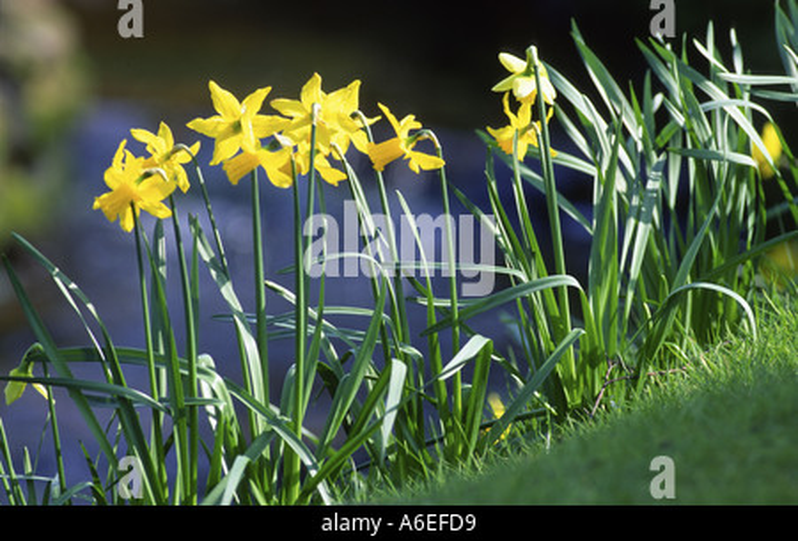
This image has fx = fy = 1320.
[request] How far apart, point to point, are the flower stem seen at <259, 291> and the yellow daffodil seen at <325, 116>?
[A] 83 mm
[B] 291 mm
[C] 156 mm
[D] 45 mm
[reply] C
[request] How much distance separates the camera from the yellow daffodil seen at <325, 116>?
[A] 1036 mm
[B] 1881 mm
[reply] A
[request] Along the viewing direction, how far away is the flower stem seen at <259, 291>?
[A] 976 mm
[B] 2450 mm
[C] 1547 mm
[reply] A
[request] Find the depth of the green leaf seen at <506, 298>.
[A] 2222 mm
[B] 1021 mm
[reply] B
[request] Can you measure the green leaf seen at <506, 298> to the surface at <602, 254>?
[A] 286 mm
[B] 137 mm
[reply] B
